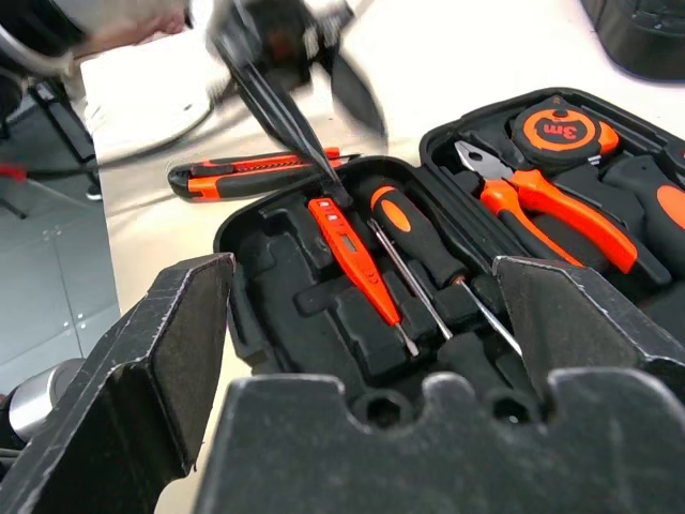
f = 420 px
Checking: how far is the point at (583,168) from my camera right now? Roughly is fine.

It's about 26 centimetres away.

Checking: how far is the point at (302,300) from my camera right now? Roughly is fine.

It's about 25 centimetres away.

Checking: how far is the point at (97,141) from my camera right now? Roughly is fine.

It's about 41 centimetres away.

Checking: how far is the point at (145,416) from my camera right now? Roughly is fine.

It's about 6 centimetres away.

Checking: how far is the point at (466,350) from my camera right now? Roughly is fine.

It's about 20 centimetres away.

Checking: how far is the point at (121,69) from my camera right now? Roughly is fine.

It's about 51 centimetres away.

